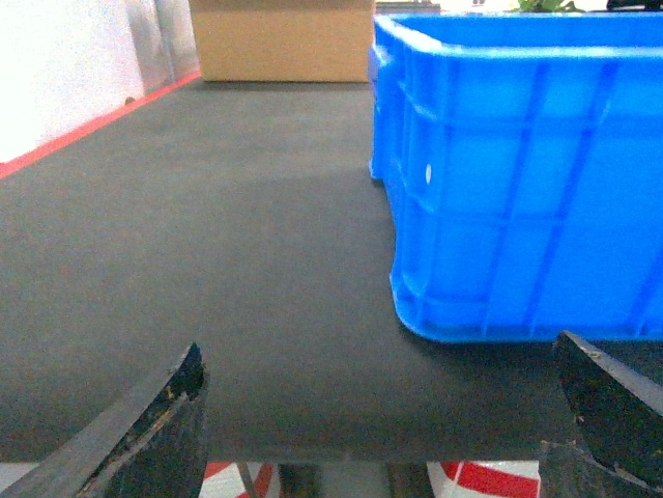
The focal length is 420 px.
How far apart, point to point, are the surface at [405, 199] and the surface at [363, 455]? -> Best guess: 0.146 meters.
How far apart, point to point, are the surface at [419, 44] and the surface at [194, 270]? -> Best guess: 0.240 meters.
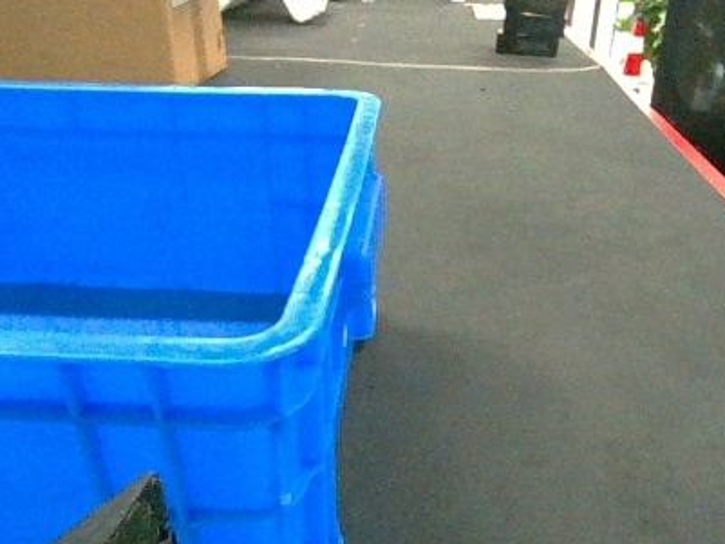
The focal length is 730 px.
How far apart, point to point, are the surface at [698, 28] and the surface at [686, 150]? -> Best guess: 1.186 meters.
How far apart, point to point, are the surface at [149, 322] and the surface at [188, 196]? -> Best guess: 0.099 meters.
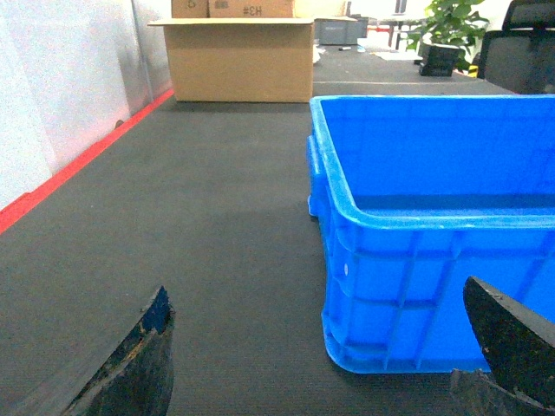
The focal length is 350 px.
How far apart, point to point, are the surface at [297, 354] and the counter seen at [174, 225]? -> Best guess: 0.288 meters.
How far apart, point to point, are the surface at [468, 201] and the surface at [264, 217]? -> Best guess: 0.327 meters.
